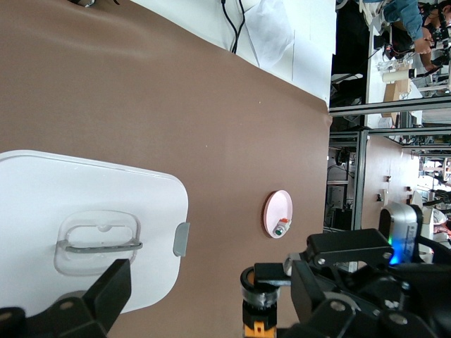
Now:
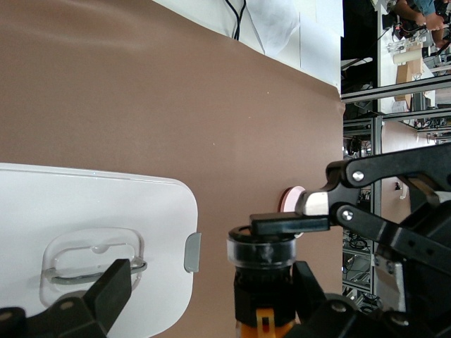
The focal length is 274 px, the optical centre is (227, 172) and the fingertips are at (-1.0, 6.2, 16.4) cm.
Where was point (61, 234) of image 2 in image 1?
[73, 213]
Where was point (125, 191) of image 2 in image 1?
[127, 182]
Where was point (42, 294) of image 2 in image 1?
[56, 261]
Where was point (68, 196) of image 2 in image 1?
[81, 182]
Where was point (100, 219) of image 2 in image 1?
[106, 203]
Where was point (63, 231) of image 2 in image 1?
[75, 210]
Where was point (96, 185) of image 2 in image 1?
[103, 174]
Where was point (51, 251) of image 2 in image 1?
[65, 226]
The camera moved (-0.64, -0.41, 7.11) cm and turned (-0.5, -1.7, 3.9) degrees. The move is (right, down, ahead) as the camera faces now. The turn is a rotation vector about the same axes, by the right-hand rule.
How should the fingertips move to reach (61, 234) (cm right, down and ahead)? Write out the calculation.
Same point in image 1: (73, 213)
Lens distortion: small
With the camera's turn undone = (73, 213) rotated by (0.5, 1.7, -3.9) degrees = (87, 220)
Shift in x = 87 - 61 = 26 px
Pixels from centre = 87 - 227 = -140 px
Depth = (focal length * move right - pixels from centre * move ahead) / shift = (274 * (-0.64) - (-140) * 7.11) / 26 = (-175.36 - (-995.4)) / 26 = 820.04 / 26 = 31.5 cm
Right of the camera ~ -19.3 cm
Down from the camera ~ 7.3 cm
Offset = (right, down, depth) - fingertips = (-19.3, 7.3, 31.5) - (-1.0, 6.2, 16.4) = (-18.3, 1.1, 15.1) cm
Between the fingers? no
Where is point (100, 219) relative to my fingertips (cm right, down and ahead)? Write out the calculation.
Same point in image 1: (106, 203)
Lens distortion: small
With the camera's turn undone = (106, 203) rotated by (0.5, 1.7, -3.9) degrees = (118, 208)
Shift in x = 118 - 100 = 18 px
Pixels from centre = 118 - 227 = -109 px
Depth = (focal length * move right - pixels from centre * move ahead) / shift = (274 * (-0.64) - (-109) * 7.11) / 18 = (-175.36 - (-774.99)) / 18 = 599.63 / 18 = 33.3 cm
Right of the camera ~ -15.6 cm
Down from the camera ~ 5.8 cm
Offset = (right, down, depth) - fingertips = (-15.6, 5.8, 33.3) - (-1.0, 6.2, 16.4) = (-14.6, -0.4, 16.9) cm
Between the fingers? no
